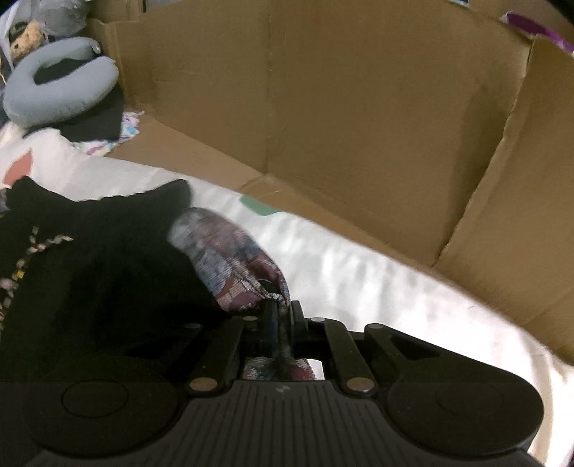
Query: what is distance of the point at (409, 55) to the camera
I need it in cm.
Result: 12.0
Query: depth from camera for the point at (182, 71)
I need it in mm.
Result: 288
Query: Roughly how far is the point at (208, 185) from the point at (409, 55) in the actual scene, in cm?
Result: 21.4
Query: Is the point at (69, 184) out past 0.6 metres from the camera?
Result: no
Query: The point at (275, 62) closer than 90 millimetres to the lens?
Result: no
